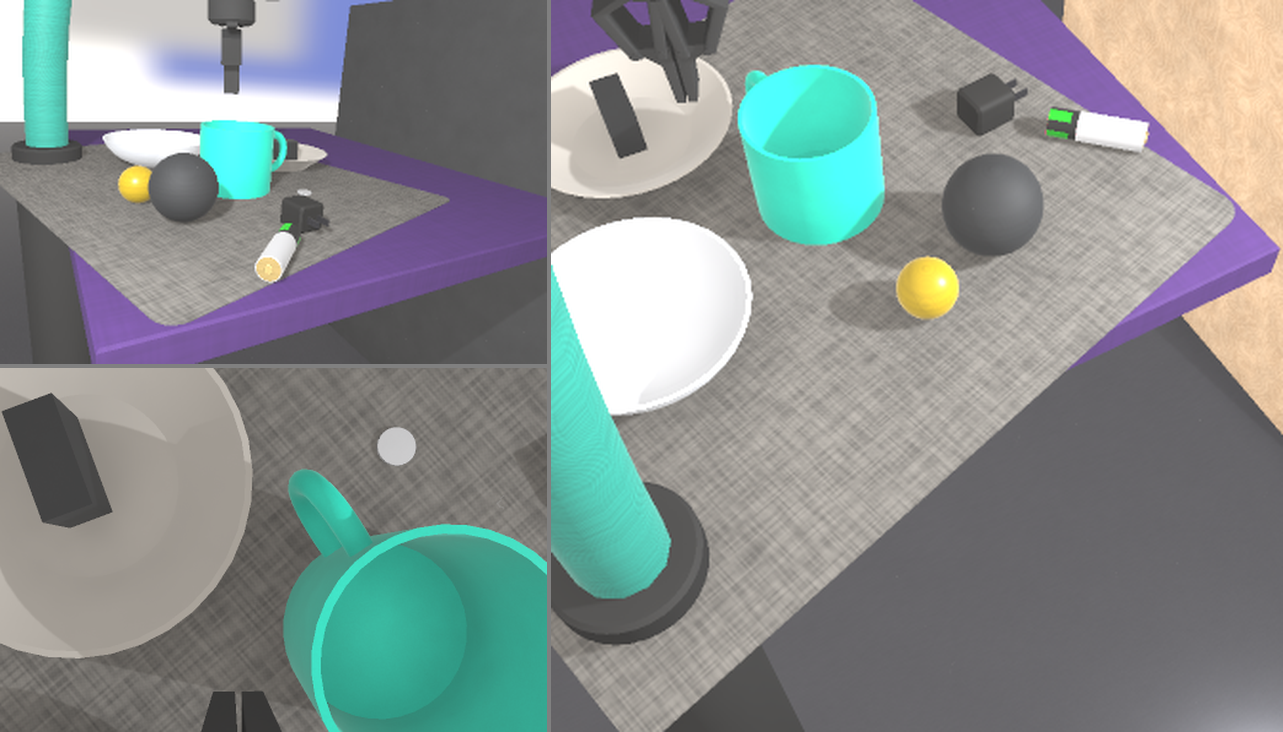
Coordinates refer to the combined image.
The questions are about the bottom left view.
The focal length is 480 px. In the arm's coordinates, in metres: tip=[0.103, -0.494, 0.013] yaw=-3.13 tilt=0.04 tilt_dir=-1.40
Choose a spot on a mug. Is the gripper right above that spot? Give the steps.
Mug: pixel (436, 646)
Where the gripper would land: (233, 648)
Error right in the picture ≈ 0.096 m
Error up in the picture ≈ 0.002 m
Picture right, in the arm's axes = (cos(yaw), sin(yaw)) = (cos(-3.13), sin(-3.13)) = (-1.000, -0.012)
Picture up, in the arm's axes = (-sin(yaw), cos(yaw)) = (0.012, -1.000)
Move = error right × picture right + error up × picture up = 0.096 × (-1.000, -0.012) + 0.002 × (0.012, -1.000) = (-0.096, -0.003) m
Target = tip + move = (0.103, -0.494) + (-0.096, -0.003) = (0.007, -0.497) m
Length of the move = √((-0.096)² + (-0.003)²) = 0.096 m
Lined up (within 0.02 m)? 0.096 ≥ 0.02, so no
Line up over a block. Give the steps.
Block: pixel (57, 462)
Where the gripper would land: (233, 648)
Error right in the picture ≈ -0.073 m
Error up in the picture ≈ 0.083 m
Picture right, in the arm's axes = (cos(yaw), sin(yaw)) = (cos(-3.13), sin(-3.13)) = (-1.000, -0.012)
Picture up, in the arm's axes = (-sin(yaw), cos(yaw)) = (0.012, -1.000)
Move = error right × picture right + error up × picture up = -0.073 × (-1.000, -0.012) + 0.083 × (0.012, -1.000) = (0.074, -0.082) m
Target = tip + move = (0.103, -0.494) + (0.074, -0.082) = (0.177, -0.576) m
Length of the move = √(0.074² + (-0.082)²) = 0.110 m
Lined up to begin with (within 0.02 m)? 0.110 ≥ 0.02, so no
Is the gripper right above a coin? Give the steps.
Coin: pixel (396, 446)
Where the gripper would land: (233, 648)
Error right in the picture ≈ 0.078 m
Error up in the picture ≈ 0.097 m
Picture right, in the arm's axes = (cos(yaw), sin(yaw)) = (cos(-3.13), sin(-3.13)) = (-1.000, -0.012)
Picture up, in the arm's axes = (-sin(yaw), cos(yaw)) = (0.012, -1.000)
Move = error right × picture right + error up × picture up = 0.078 × (-1.000, -0.012) + 0.097 × (0.012, -1.000) = (-0.077, -0.098) m
Target = tip + move = (0.103, -0.494) + (-0.077, -0.098) = (0.026, -0.592) m
Length of the move = √((-0.077)² + (-0.098)²) = 0.125 m
Lined up (within 0.02 m)? 0.125 ≥ 0.02, so no
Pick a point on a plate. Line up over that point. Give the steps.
Plate: pixel (141, 456)
Where the gripper would land: (233, 648)
Error right in the picture ≈ -0.045 m
Error up in the picture ≈ 0.092 m
Picture right, in the arm's axes = (cos(yaw), sin(yaw)) = (cos(-3.13), sin(-3.13)) = (-1.000, -0.012)
Picture up, in the arm's axes = (-sin(yaw), cos(yaw)) = (0.012, -1.000)
Move = error right × picture right + error up × picture up = -0.045 × (-1.000, -0.012) + 0.092 × (0.012, -1.000) = (0.046, -0.091) m
Target = tip + move = (0.103, -0.494) + (0.046, -0.091) = (0.149, -0.585) m
Length of the move = √(0.046² + (-0.091)²) = 0.102 m
Lined up to begin with (within 0.02 m)? 0.102 ≥ 0.02, so no
